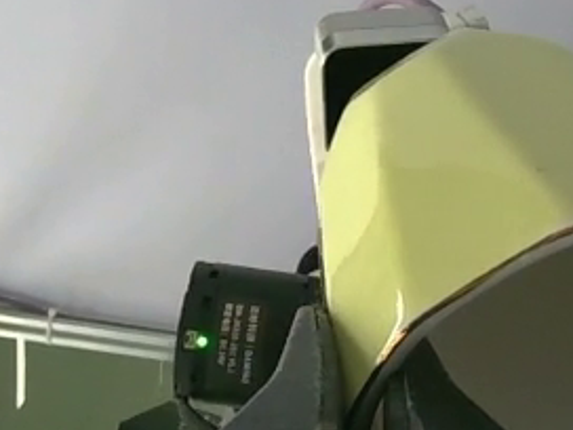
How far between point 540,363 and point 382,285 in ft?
0.210

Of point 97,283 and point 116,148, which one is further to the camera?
point 97,283

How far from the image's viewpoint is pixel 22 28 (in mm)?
850

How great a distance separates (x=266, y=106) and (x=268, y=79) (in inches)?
1.13

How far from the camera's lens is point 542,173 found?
117mm

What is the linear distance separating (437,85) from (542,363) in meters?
0.061

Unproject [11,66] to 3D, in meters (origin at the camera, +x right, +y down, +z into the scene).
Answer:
(-0.276, -0.150, 0.868)

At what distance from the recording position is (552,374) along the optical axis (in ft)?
0.541

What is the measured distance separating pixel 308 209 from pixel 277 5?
0.715ft

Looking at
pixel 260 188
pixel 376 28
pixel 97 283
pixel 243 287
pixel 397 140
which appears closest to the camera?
pixel 397 140

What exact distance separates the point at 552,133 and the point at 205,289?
212 mm

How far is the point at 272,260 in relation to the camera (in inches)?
36.25

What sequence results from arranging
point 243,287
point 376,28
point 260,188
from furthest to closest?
point 260,188 → point 243,287 → point 376,28

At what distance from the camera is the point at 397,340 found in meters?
0.106

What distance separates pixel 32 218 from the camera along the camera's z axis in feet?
3.083

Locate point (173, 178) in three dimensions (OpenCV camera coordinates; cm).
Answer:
(-11.7, -3.9, 89.7)

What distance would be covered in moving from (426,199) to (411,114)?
0.028 meters

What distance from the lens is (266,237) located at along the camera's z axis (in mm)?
912

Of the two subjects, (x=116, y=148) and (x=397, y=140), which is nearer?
(x=397, y=140)

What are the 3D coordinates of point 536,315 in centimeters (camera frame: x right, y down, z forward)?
(5.2, 2.1, 16.7)

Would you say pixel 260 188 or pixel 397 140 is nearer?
pixel 397 140

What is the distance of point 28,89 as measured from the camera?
877 millimetres

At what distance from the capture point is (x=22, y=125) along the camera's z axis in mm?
894
